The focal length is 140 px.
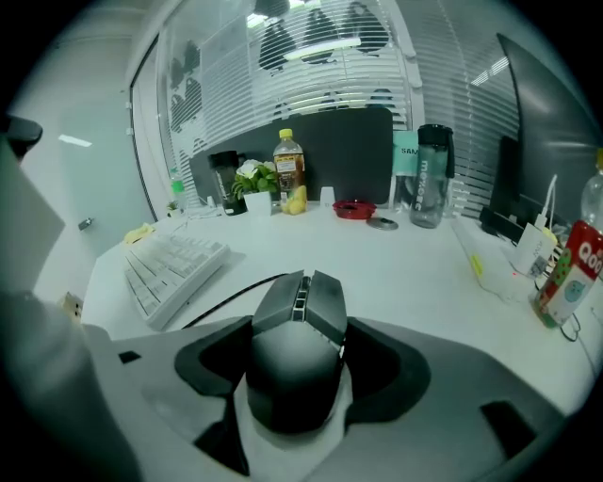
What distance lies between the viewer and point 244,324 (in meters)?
0.081

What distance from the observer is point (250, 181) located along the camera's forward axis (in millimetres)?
315

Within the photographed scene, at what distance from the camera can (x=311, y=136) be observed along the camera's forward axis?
0.312 m

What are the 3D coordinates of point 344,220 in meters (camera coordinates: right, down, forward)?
(0.093, -0.050, 0.296)

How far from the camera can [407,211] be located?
294 millimetres

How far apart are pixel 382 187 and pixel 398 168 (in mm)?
58

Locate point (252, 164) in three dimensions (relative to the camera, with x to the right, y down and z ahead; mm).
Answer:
(-121, -197, 312)

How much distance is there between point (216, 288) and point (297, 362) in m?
0.132

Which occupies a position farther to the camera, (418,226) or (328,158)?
(328,158)

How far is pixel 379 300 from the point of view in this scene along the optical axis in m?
0.120

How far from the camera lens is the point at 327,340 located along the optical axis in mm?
77

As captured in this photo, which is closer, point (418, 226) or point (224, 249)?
point (224, 249)

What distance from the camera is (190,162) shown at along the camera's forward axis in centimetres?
51.0

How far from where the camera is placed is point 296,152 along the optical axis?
0.287 meters

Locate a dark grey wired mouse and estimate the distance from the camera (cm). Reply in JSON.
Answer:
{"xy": [297, 361], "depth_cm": 6.8}

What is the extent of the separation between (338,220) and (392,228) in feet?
0.362

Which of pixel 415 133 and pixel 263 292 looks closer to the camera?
pixel 263 292

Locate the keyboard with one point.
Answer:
(174,265)

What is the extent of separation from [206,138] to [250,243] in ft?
2.137
